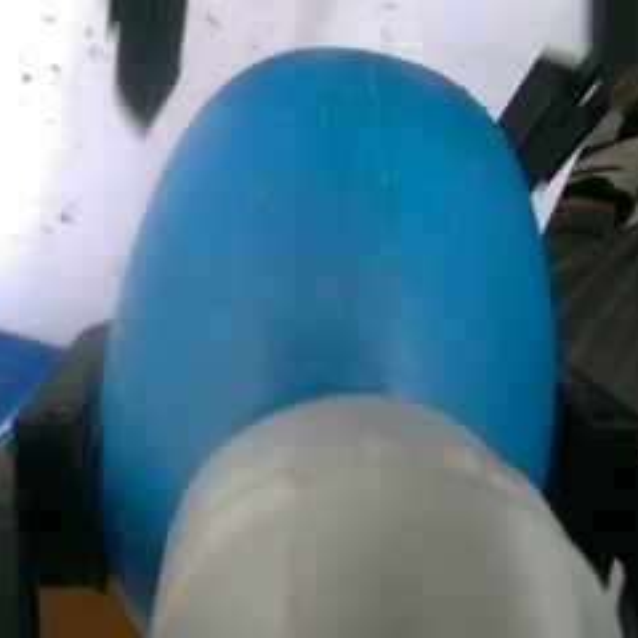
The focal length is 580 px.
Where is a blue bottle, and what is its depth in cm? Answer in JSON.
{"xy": [338, 272], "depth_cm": 7.3}
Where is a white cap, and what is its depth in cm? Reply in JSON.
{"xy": [360, 527], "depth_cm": 5.2}
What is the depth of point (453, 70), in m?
0.294
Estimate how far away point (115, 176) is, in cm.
32.2
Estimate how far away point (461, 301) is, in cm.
7.5
